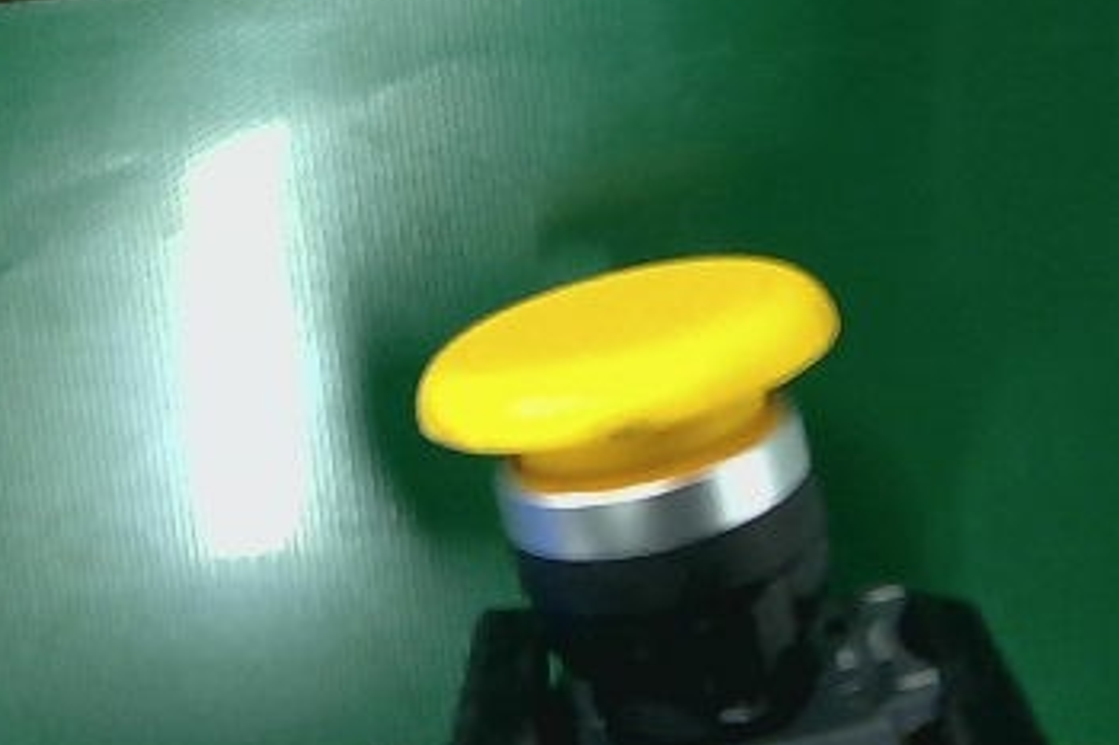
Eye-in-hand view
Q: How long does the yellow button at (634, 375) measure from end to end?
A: 0.042m.
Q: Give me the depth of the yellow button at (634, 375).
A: 0.140m.
